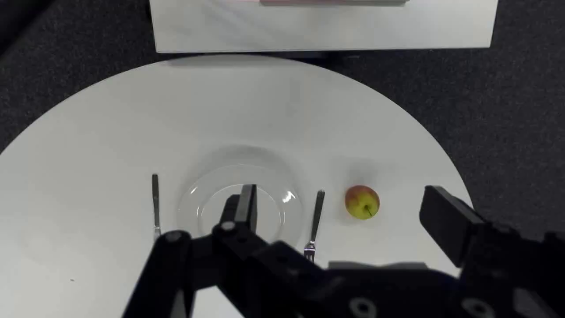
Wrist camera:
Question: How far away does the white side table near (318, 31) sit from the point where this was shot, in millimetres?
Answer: Looks like 512 millimeters.

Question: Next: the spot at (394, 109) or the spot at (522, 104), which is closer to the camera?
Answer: The spot at (394, 109) is closer to the camera.

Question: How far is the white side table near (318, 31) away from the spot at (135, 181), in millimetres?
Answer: Approximately 436 millimeters.

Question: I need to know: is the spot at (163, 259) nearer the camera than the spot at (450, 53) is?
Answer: yep

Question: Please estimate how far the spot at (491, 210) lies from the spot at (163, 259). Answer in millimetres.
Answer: It's about 1829 millimeters.

